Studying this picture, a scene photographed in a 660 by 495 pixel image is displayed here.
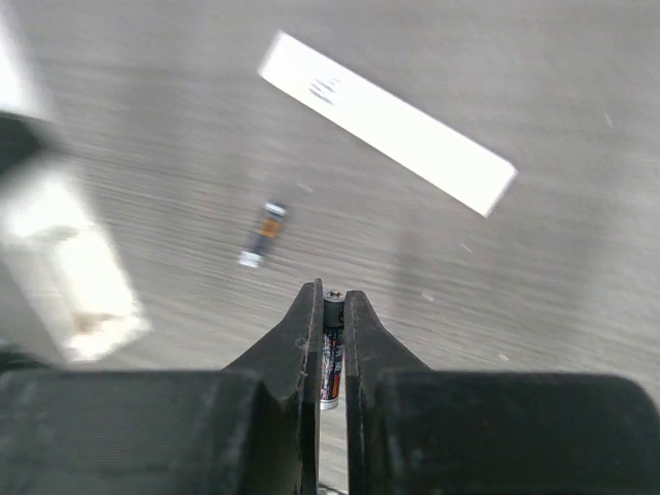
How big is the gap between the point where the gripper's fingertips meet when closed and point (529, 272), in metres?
0.123

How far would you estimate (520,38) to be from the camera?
220 mm

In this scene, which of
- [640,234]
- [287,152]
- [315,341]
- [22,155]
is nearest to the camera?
[315,341]

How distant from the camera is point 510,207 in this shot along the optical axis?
0.736 feet

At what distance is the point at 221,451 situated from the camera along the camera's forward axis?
0.032 m

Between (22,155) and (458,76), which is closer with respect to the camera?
(22,155)

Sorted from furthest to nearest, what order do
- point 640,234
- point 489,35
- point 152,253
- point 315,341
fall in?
point 152,253 → point 489,35 → point 640,234 → point 315,341

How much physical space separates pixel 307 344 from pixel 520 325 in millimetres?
167

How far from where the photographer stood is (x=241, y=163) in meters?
0.281

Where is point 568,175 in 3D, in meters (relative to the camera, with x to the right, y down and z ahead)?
(0.117, -0.035, 0.214)

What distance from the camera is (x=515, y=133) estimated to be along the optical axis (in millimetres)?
223

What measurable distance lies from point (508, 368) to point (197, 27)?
280 millimetres

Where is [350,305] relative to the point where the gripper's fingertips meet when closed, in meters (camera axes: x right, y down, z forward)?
(0.004, -0.001, -0.026)

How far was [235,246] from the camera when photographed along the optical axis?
285 mm

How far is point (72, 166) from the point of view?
335mm

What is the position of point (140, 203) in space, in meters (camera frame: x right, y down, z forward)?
(-0.131, -0.030, 0.312)

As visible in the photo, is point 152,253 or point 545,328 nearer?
point 545,328

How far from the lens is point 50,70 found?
0.341 meters

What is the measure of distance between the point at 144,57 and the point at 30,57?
11.4 cm

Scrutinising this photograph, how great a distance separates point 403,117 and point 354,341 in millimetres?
176

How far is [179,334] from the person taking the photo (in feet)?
0.995

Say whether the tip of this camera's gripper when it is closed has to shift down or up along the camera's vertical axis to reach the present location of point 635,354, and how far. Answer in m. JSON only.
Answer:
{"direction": "down", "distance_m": 0.033}

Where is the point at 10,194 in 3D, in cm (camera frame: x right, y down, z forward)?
(-11.3, -1.9, 16.0)

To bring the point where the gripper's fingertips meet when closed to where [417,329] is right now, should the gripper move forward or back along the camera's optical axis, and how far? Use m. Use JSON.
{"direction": "forward", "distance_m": 0.094}

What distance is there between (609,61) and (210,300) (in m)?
0.259

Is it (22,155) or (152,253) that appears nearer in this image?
(22,155)
